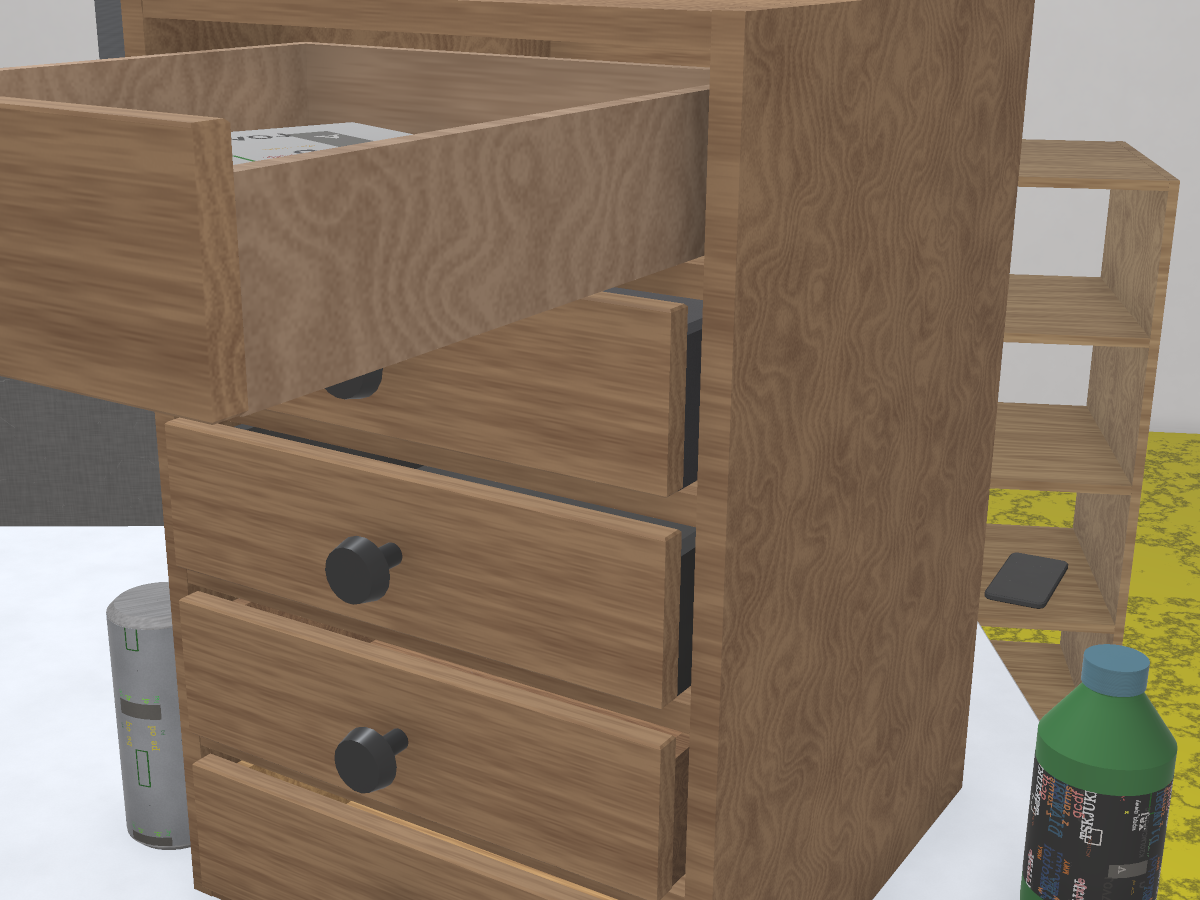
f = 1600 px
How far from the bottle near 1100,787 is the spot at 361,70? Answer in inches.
18.6 inches

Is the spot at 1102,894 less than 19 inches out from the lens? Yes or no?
No

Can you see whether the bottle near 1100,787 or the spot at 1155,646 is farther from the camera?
The spot at 1155,646

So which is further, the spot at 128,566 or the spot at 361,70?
The spot at 128,566

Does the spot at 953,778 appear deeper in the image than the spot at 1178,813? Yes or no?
No

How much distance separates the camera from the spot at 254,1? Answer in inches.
24.9 inches

